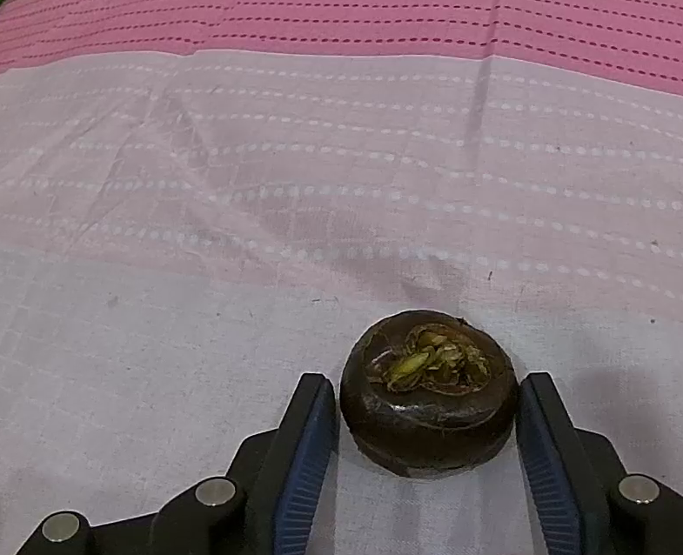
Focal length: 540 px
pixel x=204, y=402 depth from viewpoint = 0.132 m
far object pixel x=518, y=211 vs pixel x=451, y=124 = Pixel x=451, y=124
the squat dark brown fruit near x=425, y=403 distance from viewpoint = 0.105 m
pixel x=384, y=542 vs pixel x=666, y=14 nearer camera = Pixel x=384, y=542
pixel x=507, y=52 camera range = 0.209 m
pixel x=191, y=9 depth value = 0.278 m
